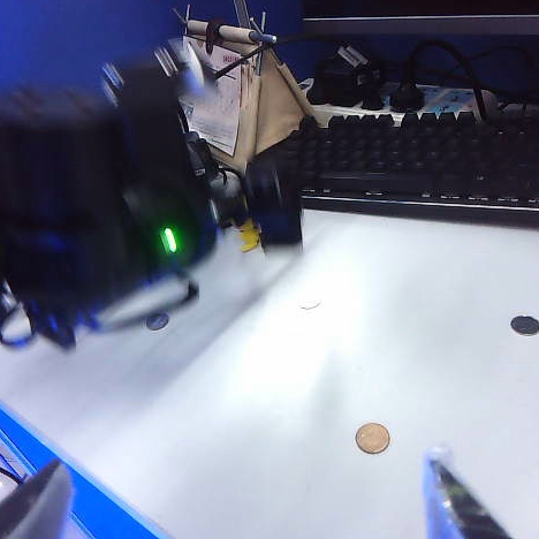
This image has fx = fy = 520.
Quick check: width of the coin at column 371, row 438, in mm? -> I'd say 21 millimeters.
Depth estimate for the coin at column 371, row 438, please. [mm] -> I'd say 318 millimeters.
